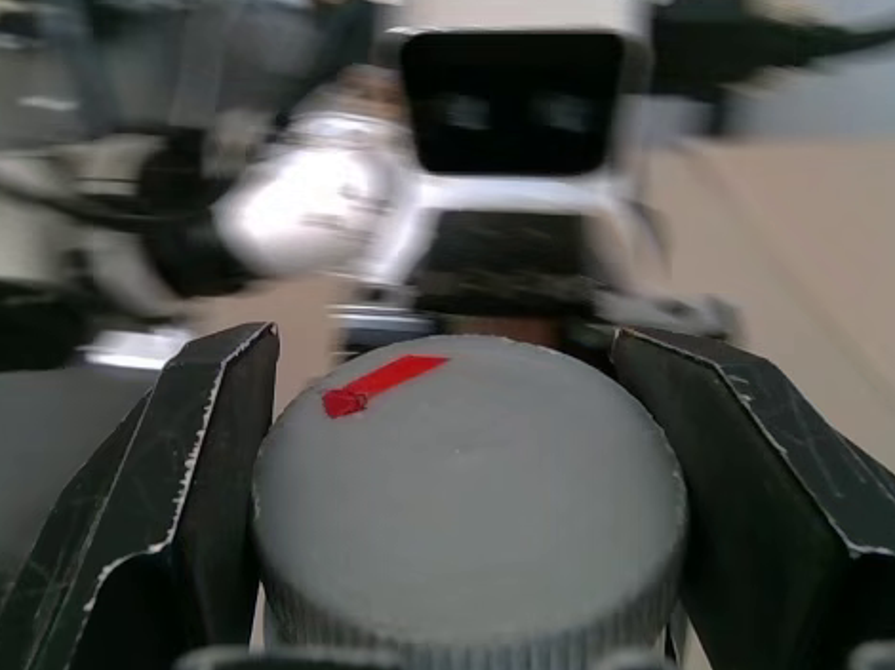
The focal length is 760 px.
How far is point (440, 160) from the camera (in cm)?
15.0
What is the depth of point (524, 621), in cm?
6.6
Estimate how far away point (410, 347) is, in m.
0.10
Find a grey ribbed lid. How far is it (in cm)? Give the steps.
Pixel: (480, 524)
Endpoints: (255, 534), (683, 516)
Span in pixels = √((683 - 255)² + (534 - 516)²) = 428 px
Physical span ≈ 4.3 cm
Distance from the camera = focal length × physical span / span in pixels = 760 × 4.3 / 428 = 7.6 cm
